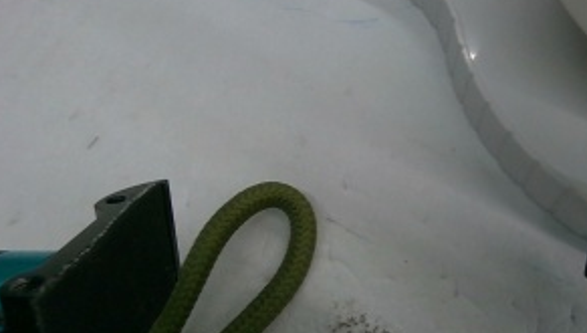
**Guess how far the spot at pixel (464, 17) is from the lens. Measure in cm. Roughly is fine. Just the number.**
12

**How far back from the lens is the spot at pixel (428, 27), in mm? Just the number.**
143

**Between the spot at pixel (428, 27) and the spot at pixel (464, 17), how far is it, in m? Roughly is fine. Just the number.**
0.02

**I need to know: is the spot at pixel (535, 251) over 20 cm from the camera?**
No.

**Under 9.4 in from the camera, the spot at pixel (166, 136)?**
Yes.

